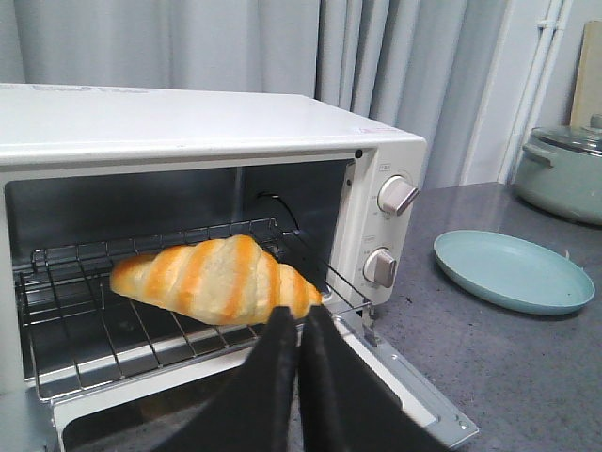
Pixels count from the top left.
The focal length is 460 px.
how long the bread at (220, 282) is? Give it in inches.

About 5.8 in.

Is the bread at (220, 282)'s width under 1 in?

no

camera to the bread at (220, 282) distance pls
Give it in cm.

About 32.4 cm.

